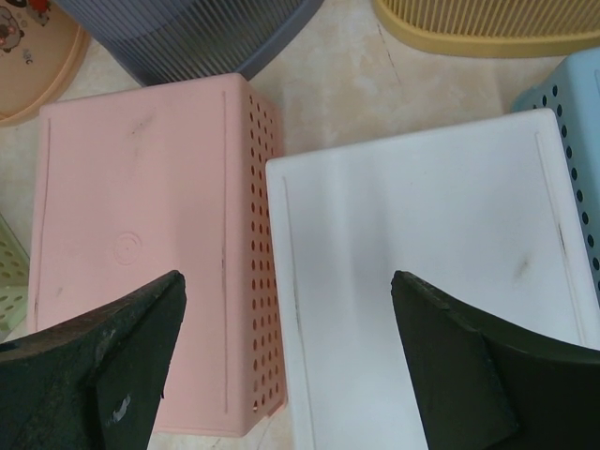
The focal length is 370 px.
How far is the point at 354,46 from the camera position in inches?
13.71

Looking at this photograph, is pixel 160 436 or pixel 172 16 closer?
pixel 172 16

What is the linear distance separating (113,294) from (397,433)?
223 millimetres

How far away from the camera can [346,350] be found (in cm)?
23.7

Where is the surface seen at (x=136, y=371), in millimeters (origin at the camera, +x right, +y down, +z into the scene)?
(-46, 40, 101)

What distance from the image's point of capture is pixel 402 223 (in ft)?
0.780

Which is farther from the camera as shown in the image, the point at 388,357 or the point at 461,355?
the point at 388,357

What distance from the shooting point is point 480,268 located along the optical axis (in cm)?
22.4

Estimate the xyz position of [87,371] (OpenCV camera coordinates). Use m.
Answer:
(-0.045, 0.031, 0.077)

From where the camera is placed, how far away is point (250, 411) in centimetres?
25.9

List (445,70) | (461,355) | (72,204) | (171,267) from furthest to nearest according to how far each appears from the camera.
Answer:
(445,70)
(72,204)
(171,267)
(461,355)

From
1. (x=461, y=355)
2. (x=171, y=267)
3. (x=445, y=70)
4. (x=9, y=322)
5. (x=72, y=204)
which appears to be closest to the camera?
(x=461, y=355)

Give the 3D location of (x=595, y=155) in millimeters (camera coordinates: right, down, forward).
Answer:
(178, -44, 218)

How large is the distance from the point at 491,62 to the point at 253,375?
0.327 meters

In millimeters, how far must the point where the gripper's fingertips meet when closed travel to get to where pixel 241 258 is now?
121

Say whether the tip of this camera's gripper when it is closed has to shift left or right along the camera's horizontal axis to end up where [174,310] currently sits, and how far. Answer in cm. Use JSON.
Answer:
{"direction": "left", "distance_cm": 4.2}

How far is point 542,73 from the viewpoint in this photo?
307 mm

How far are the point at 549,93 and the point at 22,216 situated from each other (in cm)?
52.4

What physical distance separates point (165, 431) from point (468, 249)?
242 mm

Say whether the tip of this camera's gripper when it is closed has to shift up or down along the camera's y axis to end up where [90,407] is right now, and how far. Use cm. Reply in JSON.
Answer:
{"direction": "down", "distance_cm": 1.9}

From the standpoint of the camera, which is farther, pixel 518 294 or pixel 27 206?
pixel 27 206

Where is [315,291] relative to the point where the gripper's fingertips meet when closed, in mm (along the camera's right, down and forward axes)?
(14, 22, 97)

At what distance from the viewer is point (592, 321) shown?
8.13 inches

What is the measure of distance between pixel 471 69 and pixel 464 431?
320 millimetres

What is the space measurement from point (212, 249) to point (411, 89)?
0.741ft

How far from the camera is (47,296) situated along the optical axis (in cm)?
29.3

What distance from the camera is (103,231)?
0.289m
